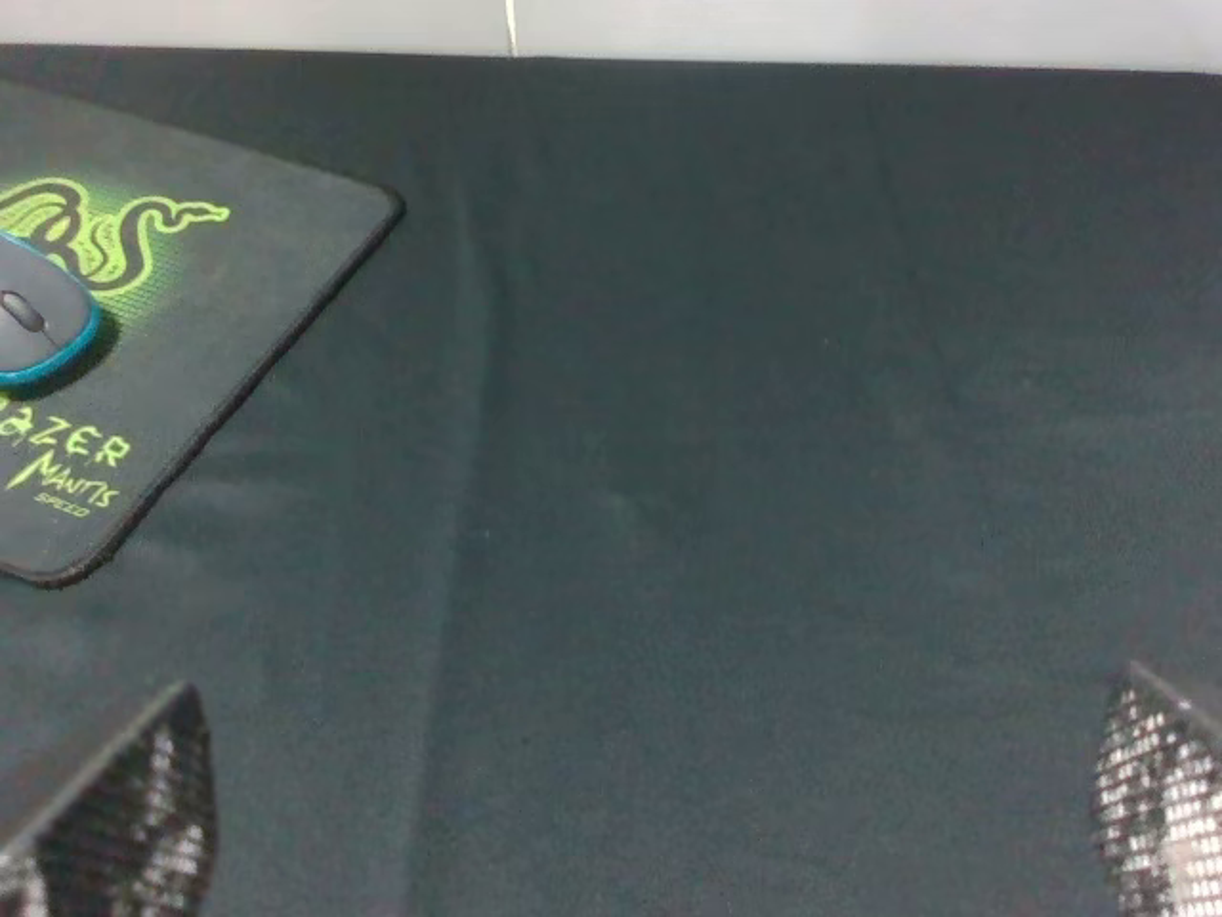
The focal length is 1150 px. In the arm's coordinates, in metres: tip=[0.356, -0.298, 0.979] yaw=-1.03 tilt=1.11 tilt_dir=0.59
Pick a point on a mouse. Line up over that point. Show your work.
Mouse: pixel (48, 310)
Spot straight below the gripper: below the picture
Offset right in the picture ≈ -0.251 m
Offset up in the picture ≈ 0.306 m
Picture right, in the arm's axes = (cos(yaw), sin(yaw)) = (cos(-1.03), sin(-1.03)) = (0.515, -0.857)
Picture up, in the arm's axes = (-sin(yaw), cos(yaw)) = (0.857, 0.515)
Move = offset right × picture right + offset up × picture up = -0.251 × (0.515, -0.857) + 0.306 × (0.857, 0.515) = (0.133, 0.373) m
New position = tip + move = (0.356, -0.298) + (0.133, 0.373) = (0.489, 0.075) m
Length of the move = √(0.133² + 0.373²) = 0.396 m
Lined up already (within 0.02 m)? 0.396 ≥ 0.02, so no
